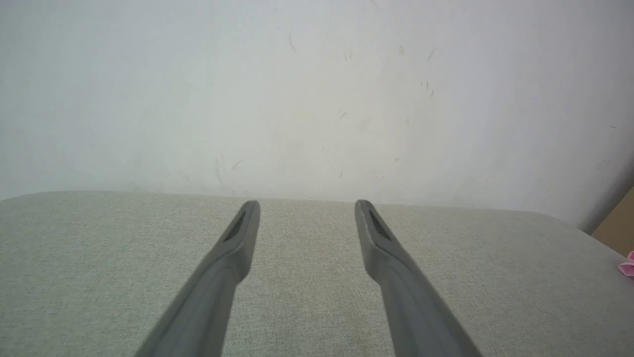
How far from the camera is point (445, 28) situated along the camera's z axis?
17.29 inches

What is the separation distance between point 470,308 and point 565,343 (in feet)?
0.312

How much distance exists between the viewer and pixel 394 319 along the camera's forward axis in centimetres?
6.5

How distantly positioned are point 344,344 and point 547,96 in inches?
28.32

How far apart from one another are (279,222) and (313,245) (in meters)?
0.061

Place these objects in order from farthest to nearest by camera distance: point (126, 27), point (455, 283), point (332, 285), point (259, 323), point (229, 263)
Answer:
1. point (126, 27)
2. point (455, 283)
3. point (332, 285)
4. point (259, 323)
5. point (229, 263)

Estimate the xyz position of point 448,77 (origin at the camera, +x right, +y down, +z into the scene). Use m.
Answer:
(0.271, -0.196, 0.486)

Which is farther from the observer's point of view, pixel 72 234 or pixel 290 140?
pixel 290 140

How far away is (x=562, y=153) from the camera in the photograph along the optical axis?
659 millimetres

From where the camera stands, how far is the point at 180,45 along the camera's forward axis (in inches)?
14.87

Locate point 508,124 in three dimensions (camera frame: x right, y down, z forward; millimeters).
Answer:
(468, -118, 572)

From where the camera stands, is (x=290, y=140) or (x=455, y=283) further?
(x=290, y=140)

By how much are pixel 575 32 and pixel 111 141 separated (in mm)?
965

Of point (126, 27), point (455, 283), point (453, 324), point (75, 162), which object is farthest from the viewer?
point (75, 162)

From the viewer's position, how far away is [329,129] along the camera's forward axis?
19.46 inches

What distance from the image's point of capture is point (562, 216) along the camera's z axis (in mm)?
810

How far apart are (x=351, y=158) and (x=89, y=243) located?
0.442m

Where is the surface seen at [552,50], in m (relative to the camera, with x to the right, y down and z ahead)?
(0.518, -0.268, 0.498)

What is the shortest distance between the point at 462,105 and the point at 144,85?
616 millimetres

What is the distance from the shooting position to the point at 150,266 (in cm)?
22.7

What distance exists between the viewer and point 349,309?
0.708 feet

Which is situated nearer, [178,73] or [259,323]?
[259,323]

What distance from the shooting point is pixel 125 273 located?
0.215 metres
